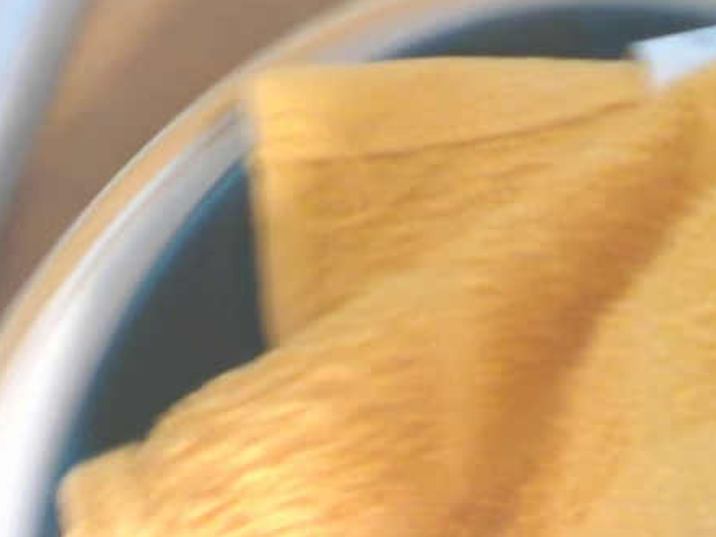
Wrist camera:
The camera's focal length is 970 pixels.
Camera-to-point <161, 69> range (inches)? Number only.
7.7
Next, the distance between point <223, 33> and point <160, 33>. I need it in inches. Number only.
0.5
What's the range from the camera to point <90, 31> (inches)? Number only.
7.6
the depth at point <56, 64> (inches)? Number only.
7.5
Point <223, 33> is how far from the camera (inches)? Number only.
7.9
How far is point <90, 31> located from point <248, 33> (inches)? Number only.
1.2
